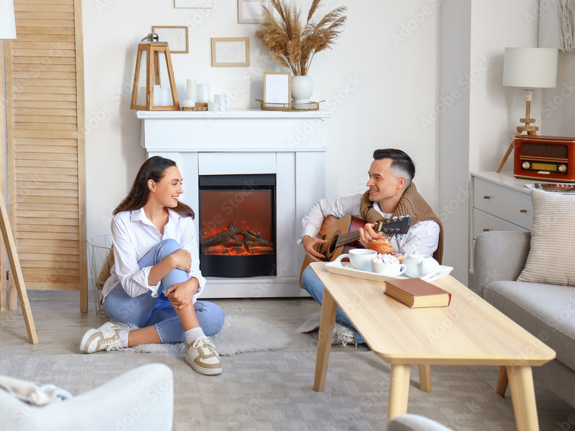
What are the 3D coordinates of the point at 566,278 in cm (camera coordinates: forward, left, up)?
(235, -107, -24)

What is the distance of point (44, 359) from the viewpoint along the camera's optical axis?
2.64 m

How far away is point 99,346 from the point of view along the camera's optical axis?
2707 millimetres

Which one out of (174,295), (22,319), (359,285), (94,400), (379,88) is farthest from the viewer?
(379,88)

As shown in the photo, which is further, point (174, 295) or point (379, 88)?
point (379, 88)

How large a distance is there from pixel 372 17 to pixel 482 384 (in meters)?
2.37

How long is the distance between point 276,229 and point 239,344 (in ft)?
3.20

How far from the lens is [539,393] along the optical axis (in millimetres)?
2399

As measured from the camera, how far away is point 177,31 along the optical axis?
371 cm

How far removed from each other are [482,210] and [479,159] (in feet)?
1.10

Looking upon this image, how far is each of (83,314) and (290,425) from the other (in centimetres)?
166

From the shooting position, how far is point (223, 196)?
362 centimetres

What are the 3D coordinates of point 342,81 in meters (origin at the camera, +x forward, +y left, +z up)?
(3.85, -0.35, 0.85)

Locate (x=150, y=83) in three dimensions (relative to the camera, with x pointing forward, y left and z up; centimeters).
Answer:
(346, 78, 75)

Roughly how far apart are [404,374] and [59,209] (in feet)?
8.00

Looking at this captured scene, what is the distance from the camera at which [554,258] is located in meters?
2.37

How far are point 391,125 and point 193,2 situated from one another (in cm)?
145

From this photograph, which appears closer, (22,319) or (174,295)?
(174,295)

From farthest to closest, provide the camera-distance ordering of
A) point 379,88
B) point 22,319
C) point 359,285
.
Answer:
point 379,88
point 22,319
point 359,285

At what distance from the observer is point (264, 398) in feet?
7.56

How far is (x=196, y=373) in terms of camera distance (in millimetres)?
2539

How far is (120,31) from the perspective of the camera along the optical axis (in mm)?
3685

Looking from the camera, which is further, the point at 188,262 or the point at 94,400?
the point at 188,262
